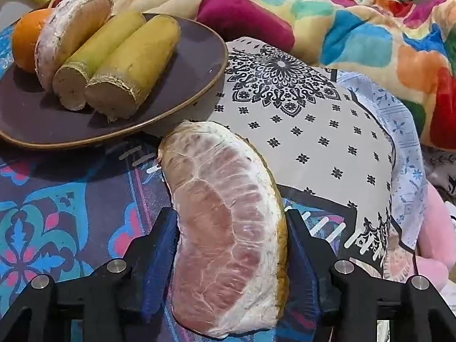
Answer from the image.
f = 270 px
Consider the peeled pomelo wedge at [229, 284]. Is the big orange at [26, 30] to its right or its left in the image?
[A] right [B] left
Answer:
B
Going by the photo, to move the brown plate at [26, 116] to where the peeled pomelo wedge is, would you go right or left?
[A] right [B] left
Answer:
A
Considering only the image's vertical axis, to reach the brown plate at [26, 116], which way does the peeled pomelo wedge need to move?
[A] up [B] down
Answer:
A
Is the peeled pomelo wedge too wide to fit in the gripper, which opens to 8 cm?
[A] Yes [B] No
Answer:
B
Moving the big orange at [26, 30] so it sits at the peeled pomelo wedge: farther from the camera, or closer to the camera?
[A] closer [B] farther
Answer:
A
Is the brown plate at [26, 116] positioned nearer to the camera than the peeled pomelo wedge, or farther away from it? Select closer or farther.
[A] farther [B] closer
Answer:
A
